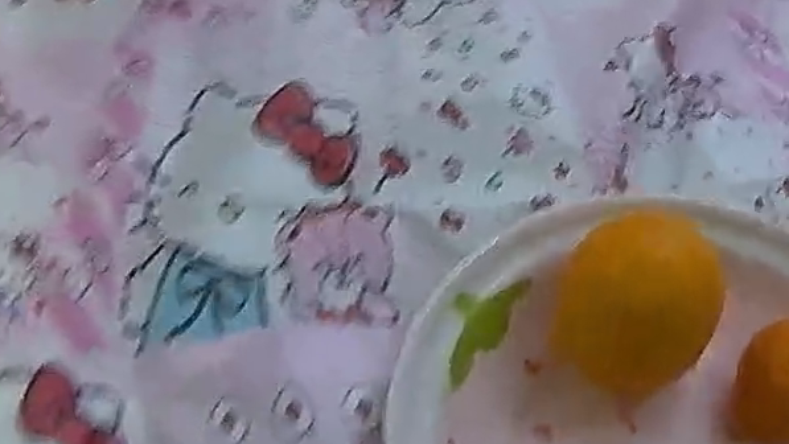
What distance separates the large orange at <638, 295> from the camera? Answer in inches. 10.2 inches
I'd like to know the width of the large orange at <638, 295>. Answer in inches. 2.2 inches
